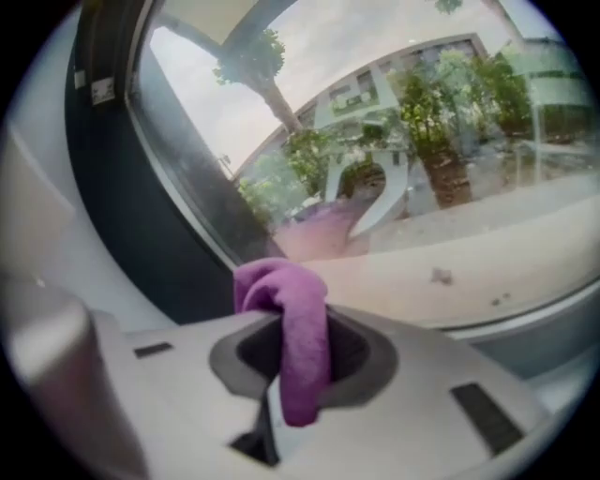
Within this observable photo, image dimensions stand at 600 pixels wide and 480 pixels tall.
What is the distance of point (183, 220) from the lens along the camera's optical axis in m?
0.171

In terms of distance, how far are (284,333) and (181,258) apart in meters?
0.182

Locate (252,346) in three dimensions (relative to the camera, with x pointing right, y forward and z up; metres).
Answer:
(-0.026, 0.062, -0.058)

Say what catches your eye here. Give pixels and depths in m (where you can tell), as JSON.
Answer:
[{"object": "purple cloth", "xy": [292, 324], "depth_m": 0.082}, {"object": "window glass", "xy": [422, 141]}]

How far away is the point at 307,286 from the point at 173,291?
0.634 ft

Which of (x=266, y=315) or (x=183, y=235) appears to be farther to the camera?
(x=183, y=235)

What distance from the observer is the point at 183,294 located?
158 millimetres

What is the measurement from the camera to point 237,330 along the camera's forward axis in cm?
6.2

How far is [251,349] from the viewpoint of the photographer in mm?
61

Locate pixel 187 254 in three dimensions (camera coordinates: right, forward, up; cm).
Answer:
(-16.7, 17.1, -2.5)

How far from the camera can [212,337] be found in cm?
5.1

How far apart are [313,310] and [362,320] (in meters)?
0.031

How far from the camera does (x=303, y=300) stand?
0.290 feet

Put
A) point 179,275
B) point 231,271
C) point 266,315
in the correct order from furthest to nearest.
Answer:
point 231,271, point 179,275, point 266,315

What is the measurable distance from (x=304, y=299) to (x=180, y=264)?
18.8cm

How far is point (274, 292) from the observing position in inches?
3.62

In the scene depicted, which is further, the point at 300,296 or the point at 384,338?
the point at 300,296

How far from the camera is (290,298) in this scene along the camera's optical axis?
0.286 ft
